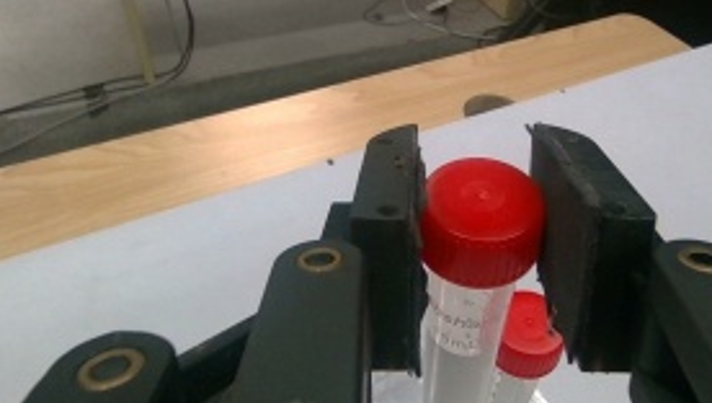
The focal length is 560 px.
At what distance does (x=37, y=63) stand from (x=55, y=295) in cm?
160.3

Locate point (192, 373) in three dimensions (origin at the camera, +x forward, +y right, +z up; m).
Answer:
(0.069, -0.019, -0.020)

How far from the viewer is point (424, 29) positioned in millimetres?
1833

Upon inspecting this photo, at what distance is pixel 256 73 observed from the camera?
1631mm

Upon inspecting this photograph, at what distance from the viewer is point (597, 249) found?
0.243ft

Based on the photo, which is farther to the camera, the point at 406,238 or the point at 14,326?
the point at 14,326

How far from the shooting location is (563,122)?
0.401 meters

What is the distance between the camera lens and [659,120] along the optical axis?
1.332 ft

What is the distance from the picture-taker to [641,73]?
0.447m

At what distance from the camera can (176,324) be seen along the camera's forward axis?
0.955 ft

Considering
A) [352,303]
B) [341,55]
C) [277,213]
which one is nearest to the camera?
[352,303]

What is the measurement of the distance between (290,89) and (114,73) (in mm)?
495

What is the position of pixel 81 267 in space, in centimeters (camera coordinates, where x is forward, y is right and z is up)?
(31.5, -14.4, -3.4)

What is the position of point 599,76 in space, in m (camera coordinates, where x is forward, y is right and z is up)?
(0.480, 0.221, 0.113)

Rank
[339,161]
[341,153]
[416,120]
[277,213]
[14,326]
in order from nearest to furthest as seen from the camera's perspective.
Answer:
[14,326], [277,213], [339,161], [341,153], [416,120]

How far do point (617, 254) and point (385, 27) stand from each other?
6.093 ft

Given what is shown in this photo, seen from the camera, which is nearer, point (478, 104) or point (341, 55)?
point (478, 104)

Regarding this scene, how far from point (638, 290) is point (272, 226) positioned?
0.274 meters

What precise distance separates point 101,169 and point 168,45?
141.4 cm

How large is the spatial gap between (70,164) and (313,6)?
165.1 cm

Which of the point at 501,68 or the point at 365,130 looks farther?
the point at 501,68

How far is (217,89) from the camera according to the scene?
5.169ft

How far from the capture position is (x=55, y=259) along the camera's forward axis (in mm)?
318
